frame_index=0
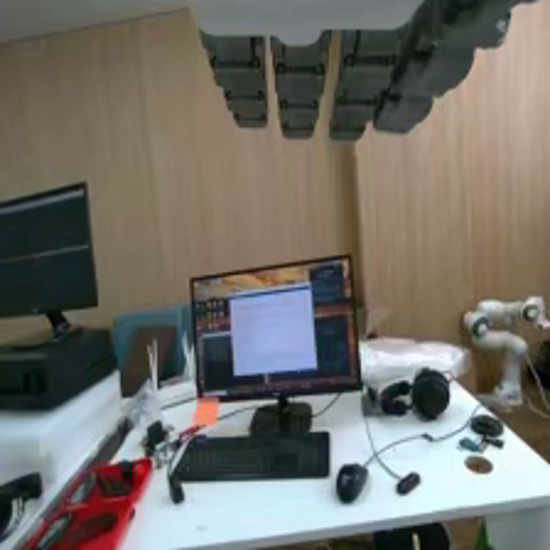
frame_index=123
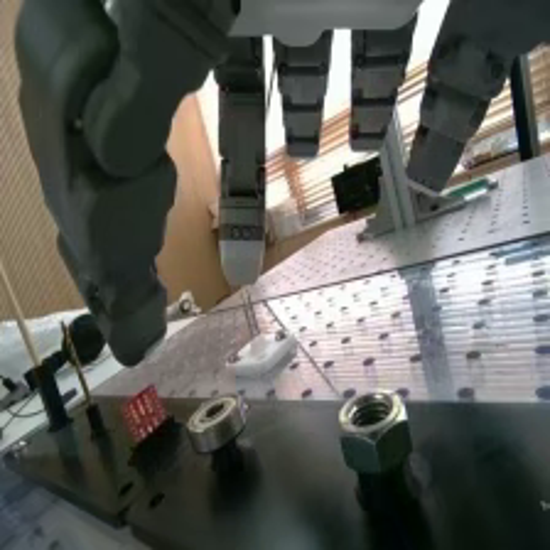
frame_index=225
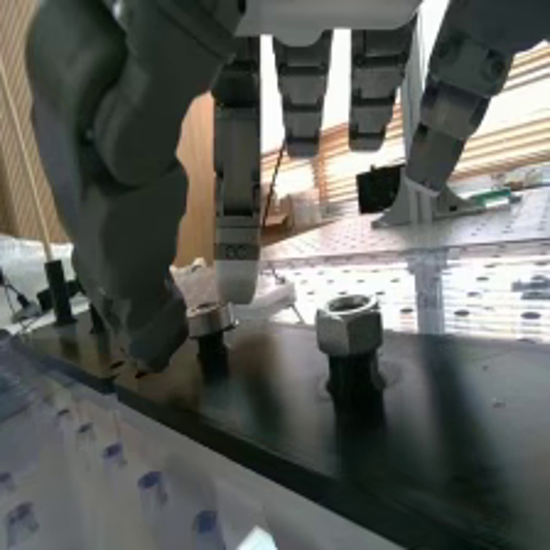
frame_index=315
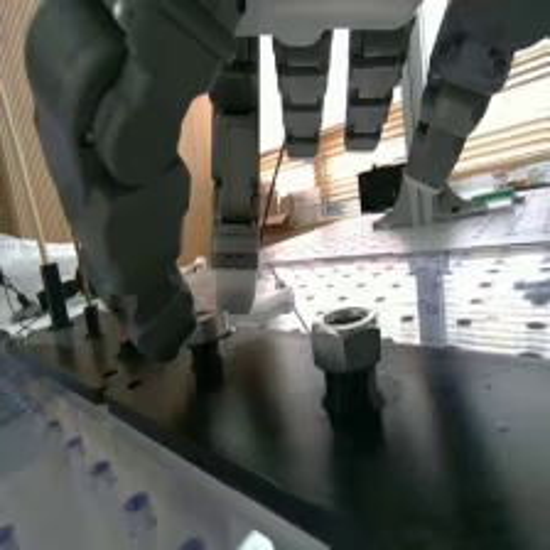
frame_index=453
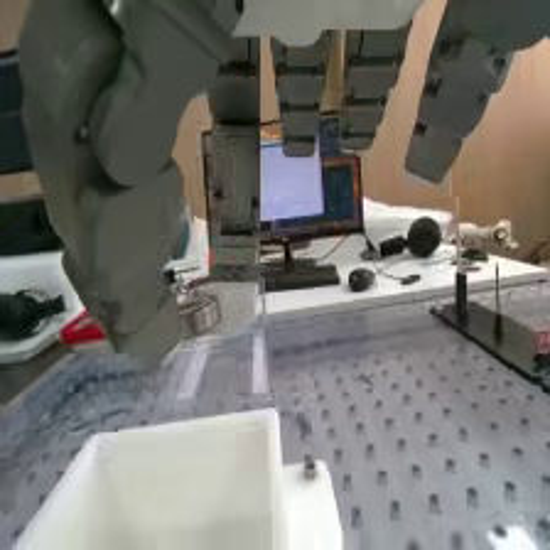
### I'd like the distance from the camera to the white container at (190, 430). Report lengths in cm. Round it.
19 cm

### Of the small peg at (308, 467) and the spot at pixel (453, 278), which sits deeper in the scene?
the spot at pixel (453, 278)

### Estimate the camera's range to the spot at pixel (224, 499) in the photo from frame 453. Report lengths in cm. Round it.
19 cm

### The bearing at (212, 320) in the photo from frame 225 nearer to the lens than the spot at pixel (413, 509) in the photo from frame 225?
no

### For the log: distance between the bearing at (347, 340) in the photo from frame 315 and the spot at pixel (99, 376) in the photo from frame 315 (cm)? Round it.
12 cm

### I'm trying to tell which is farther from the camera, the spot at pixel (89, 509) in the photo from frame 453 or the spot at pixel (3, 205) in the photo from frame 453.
the spot at pixel (3, 205) in the photo from frame 453

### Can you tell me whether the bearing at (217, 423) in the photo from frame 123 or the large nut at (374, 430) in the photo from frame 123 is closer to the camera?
the large nut

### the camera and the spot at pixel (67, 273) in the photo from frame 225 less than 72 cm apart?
no

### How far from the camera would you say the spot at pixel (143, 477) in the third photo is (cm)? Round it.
9 cm

